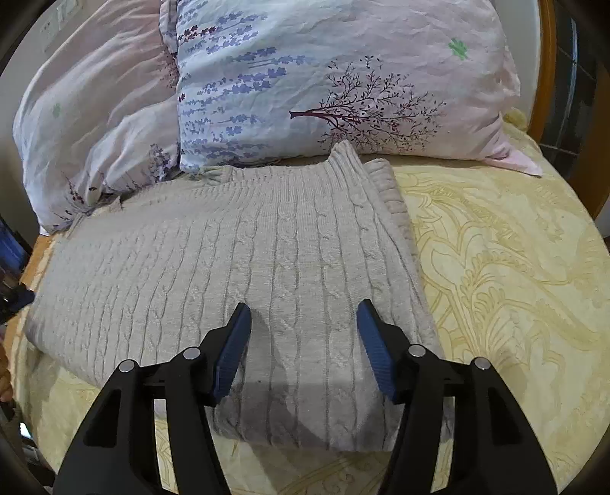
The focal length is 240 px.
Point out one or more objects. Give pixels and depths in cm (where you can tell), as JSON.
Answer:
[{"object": "beige cable-knit sweater", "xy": [236, 259]}, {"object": "yellow bedspread", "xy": [496, 267], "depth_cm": 12.9}]

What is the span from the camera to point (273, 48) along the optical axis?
5.70 inches

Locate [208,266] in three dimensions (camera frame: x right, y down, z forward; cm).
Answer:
(-6.1, 1.2, 14.0)

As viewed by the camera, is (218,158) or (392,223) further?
(218,158)

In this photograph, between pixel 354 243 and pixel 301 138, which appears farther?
pixel 301 138

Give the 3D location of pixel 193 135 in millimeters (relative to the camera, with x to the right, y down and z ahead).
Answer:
(-117, -118, 208)

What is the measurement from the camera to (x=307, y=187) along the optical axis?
18.3 centimetres

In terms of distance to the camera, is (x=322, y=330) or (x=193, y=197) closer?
(x=322, y=330)

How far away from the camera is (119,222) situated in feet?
0.691

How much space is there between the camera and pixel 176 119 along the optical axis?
0.230m

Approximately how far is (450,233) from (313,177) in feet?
0.394

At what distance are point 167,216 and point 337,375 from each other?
0.631ft

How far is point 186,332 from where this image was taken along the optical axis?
11.2 cm

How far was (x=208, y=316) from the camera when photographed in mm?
117

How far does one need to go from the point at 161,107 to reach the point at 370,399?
0.342 m

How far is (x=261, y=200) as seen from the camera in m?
0.181

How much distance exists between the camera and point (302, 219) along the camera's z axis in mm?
157

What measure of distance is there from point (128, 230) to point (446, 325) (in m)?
0.277
